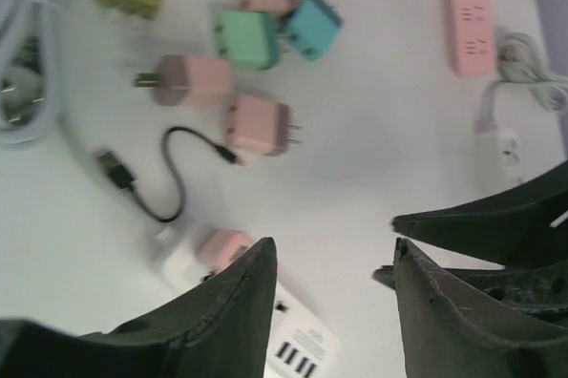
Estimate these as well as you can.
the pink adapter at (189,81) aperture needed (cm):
3.2
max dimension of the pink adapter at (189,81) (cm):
6.6
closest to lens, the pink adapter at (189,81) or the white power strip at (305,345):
pink adapter
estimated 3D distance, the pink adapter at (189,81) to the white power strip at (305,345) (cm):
21.2
